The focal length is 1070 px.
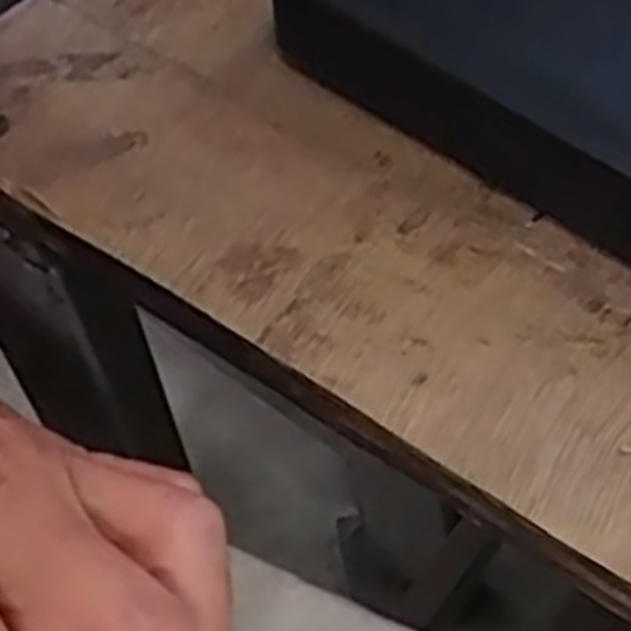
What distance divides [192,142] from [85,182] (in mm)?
27

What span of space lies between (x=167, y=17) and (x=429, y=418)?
0.464 feet

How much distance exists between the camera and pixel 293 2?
260mm

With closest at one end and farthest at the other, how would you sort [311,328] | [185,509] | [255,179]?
[185,509]
[311,328]
[255,179]

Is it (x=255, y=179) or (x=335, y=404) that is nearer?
(x=335, y=404)

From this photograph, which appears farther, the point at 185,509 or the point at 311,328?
the point at 311,328

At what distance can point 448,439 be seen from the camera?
20.6 cm

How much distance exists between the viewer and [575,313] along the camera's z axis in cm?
22.2

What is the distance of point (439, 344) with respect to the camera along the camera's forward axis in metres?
0.220

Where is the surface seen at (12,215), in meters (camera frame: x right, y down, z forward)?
(-0.070, -0.023, 0.261)

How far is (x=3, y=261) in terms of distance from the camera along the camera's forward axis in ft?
0.927

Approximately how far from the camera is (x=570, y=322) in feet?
0.723

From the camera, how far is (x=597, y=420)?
206mm

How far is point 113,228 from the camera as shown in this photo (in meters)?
0.247

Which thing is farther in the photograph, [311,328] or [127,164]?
[127,164]

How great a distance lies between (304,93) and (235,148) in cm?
2.4

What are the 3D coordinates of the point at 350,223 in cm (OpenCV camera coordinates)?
(0.8, -2.0, 24.0)

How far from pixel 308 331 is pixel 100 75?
9.6 cm

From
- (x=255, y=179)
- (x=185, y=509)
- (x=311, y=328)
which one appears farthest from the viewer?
(x=255, y=179)

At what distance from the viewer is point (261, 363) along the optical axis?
22.9cm

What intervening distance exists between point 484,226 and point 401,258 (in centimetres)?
2.1

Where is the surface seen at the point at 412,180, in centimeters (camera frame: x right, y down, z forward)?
(2.3, -3.1, 24.9)
